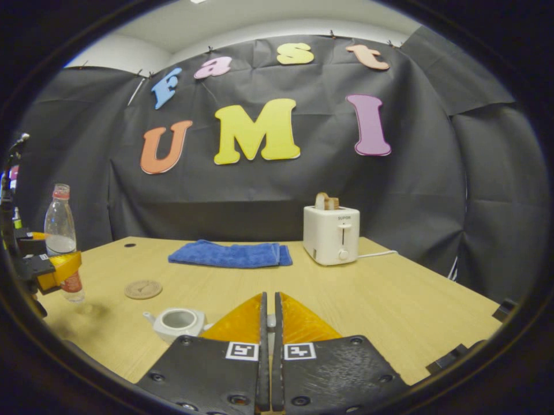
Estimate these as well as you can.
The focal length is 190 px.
> Distance between the coaster seen at (143, 289) and the bench seen at (398, 300) please
[inches] Just the number.
20.4
> Does the camera see the toaster seen at (332, 234) from a shorter distance than the blue towel seen at (229, 255)? True or false?
True
> Which of the bench seen at (398, 300) and the coaster seen at (143, 289) is at the front, depth-wise?
bench
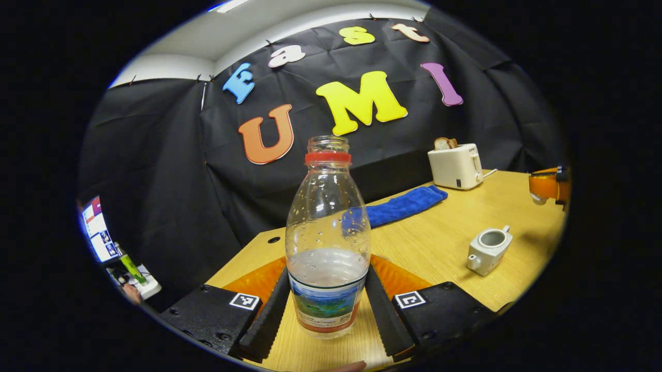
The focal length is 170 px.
> Distance between the spot at (304, 130) and the spot at (214, 221) please
[inches] Just the number.
23.4
> Does the camera see the spot at (438, 225) from a shorter distance than the spot at (344, 169)? True or false?
False
> Which of the spot at (304, 130) and the spot at (328, 179) is at the front, depth-wise?
spot at (328, 179)
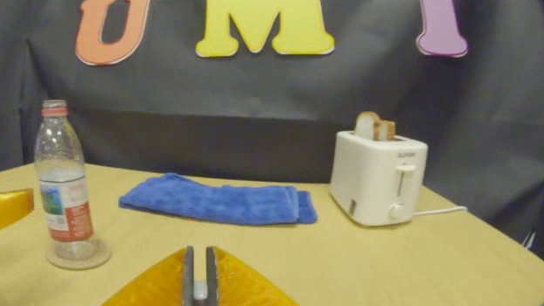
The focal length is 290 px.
> Distance between the folded blue cloth seen at (219, 201) and the spot at (212, 94) please
[inches] Just the number.
13.1
> Does the camera see the spot at (354, 295) from a shorter distance than the folded blue cloth seen at (219, 201)? True or false?
True
> Which of the spot at (134, 70) and the spot at (378, 134) is at the front, depth-wise?
spot at (378, 134)
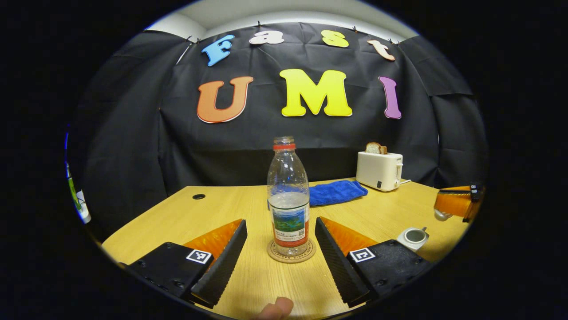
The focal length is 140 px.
> Distance between the pale wooden table seen at (222, 204) and the round tan coaster seen at (290, 258) please
[inches] Just the number.
11.3
> Does the camera see the round tan coaster seen at (290, 258) from a shorter distance than the pale wooden table seen at (222, 204)? True or false?
True
> Which of the spot at (199, 211) and the spot at (189, 152) is at the front, depth-wise?
spot at (199, 211)
